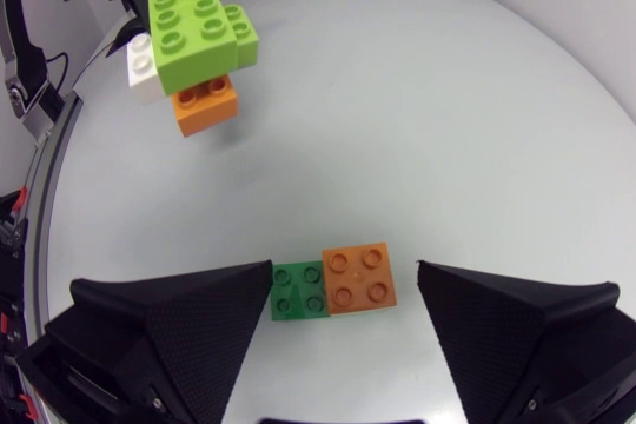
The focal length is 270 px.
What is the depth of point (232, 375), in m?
0.072
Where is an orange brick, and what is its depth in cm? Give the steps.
Position in the image: (355, 265)
Edge pixels: (325, 282), (391, 274)
Size in the image = √((391 − 325)² + (282 − 274)²) = 66 px
Actual size ≈ 3.1 cm
Distance = focal length × actual size ÷ size in the image = 270 × 3.1 ÷ 66 = 12.7 cm
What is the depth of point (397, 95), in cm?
23.3
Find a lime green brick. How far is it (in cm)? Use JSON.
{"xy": [247, 40], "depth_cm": 9.9}
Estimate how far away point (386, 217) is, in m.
0.176
